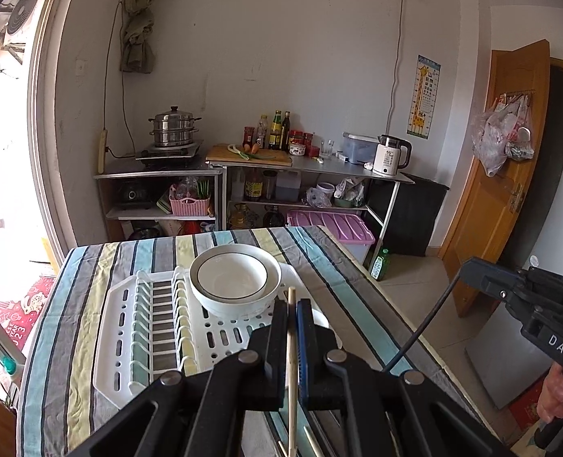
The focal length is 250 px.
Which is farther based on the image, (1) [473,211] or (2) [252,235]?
(1) [473,211]

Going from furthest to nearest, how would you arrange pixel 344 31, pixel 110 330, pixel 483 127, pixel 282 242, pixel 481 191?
pixel 481 191 → pixel 344 31 → pixel 483 127 → pixel 282 242 → pixel 110 330

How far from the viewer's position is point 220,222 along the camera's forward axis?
4.485ft

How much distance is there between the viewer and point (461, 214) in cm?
174.5

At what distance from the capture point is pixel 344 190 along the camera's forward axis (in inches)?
65.63

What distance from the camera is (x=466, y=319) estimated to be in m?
1.328

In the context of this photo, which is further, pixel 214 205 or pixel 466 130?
pixel 466 130

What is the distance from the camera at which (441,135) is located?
67.35 inches

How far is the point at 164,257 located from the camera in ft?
1.748

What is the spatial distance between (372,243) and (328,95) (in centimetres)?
102.6

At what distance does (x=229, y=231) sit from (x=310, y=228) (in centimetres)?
23.6

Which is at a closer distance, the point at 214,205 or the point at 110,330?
the point at 110,330

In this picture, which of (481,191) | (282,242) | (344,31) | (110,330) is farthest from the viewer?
(481,191)

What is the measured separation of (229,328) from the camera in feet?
1.274

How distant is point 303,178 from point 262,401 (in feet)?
5.668

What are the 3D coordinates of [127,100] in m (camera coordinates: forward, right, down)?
(1.279, -1.037, -0.872)

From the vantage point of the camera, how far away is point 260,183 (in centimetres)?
160.2

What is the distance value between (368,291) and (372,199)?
1370 millimetres

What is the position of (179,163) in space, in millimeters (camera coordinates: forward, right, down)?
(1176, -524, -338)

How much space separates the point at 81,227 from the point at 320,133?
62.00 inches

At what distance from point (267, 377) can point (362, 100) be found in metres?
1.838

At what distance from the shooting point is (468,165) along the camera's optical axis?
1.609 meters

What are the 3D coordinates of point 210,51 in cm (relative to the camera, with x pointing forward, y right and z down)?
(126.3, -46.0, -113.7)
